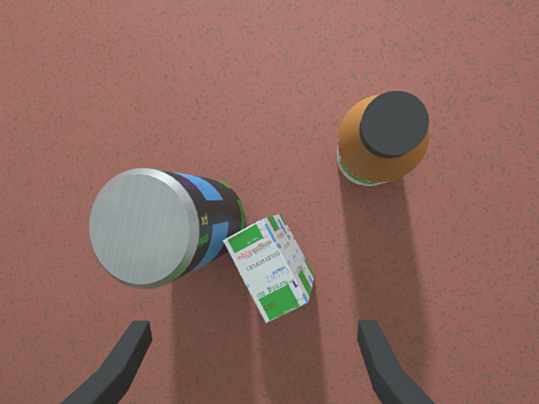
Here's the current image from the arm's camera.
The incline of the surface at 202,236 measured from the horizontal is 89 degrees.
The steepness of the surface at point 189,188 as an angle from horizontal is 90 degrees.
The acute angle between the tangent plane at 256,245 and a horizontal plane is 0 degrees.
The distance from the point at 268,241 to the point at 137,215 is 8.2 cm.
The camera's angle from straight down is 11 degrees.
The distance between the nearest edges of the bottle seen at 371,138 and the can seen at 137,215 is 9.0 cm.
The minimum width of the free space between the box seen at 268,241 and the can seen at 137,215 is 0.6 cm.
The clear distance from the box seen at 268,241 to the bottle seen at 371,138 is 6.3 cm.
